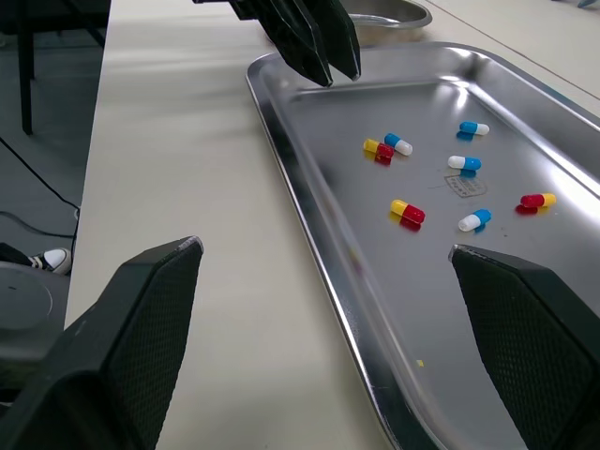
- range to the spot at pixel (x=532, y=377): 69 mm
- depth order the spot at pixel (x=333, y=378) vs the spot at pixel (x=577, y=314) - farther: The spot at pixel (x=333, y=378)
- sensor-to-spot at pixel (x=167, y=70) distance: 298 mm
- distance from camera to the spot at pixel (x=202, y=226): 181 mm
- depth reading for the spot at pixel (x=164, y=366): 74 mm
